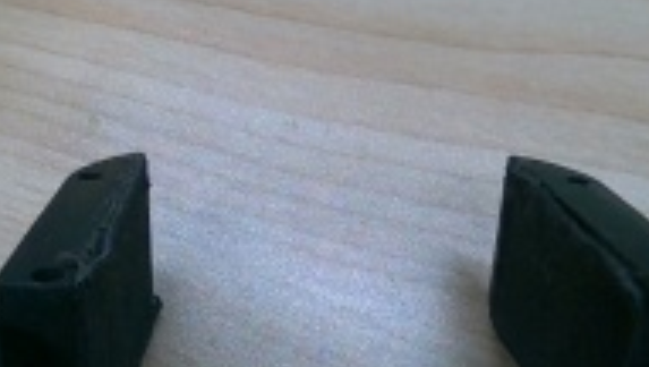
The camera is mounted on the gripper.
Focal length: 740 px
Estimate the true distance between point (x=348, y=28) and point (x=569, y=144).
about 4.4 centimeters

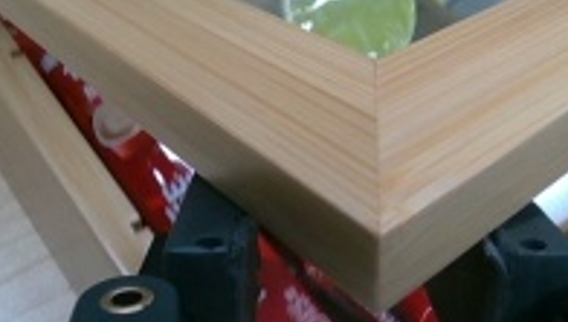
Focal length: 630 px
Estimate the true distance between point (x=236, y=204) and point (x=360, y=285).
about 2.3 centimeters

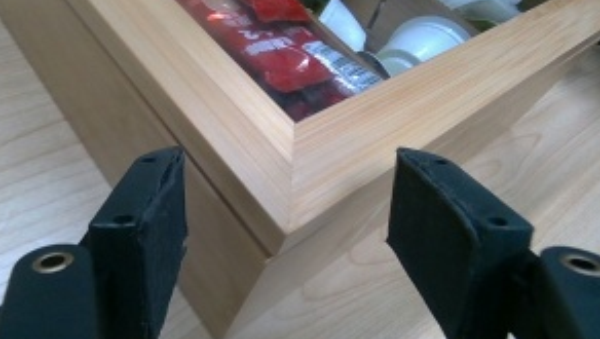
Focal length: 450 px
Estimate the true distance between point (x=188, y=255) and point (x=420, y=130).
about 8.5 centimeters

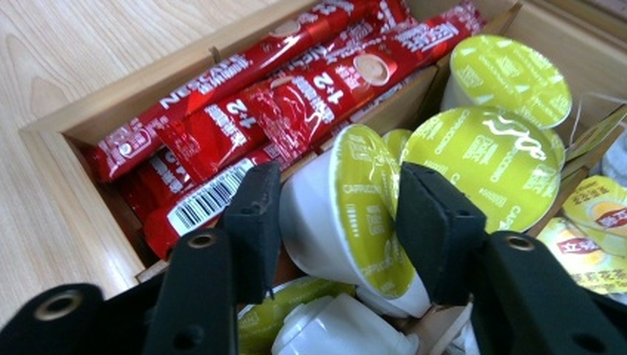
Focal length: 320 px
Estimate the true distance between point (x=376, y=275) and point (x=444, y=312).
about 3.5 centimeters

